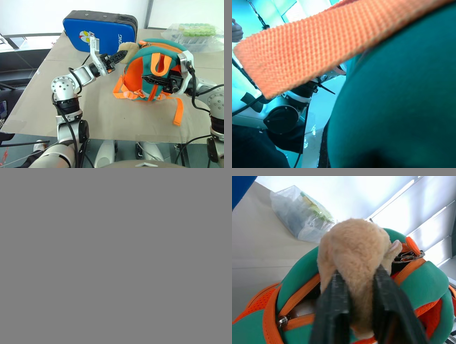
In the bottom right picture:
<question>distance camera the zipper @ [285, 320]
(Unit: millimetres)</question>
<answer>about 98 millimetres</answer>
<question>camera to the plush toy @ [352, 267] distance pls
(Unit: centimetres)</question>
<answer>about 7.1 centimetres</answer>
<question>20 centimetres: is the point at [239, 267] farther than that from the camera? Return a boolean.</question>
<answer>true</answer>
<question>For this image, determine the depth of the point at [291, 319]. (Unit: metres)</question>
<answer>about 0.104 metres</answer>
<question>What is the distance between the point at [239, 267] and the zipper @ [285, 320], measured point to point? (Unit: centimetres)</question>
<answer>about 22.6 centimetres</answer>
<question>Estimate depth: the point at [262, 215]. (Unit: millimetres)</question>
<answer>about 438 millimetres</answer>
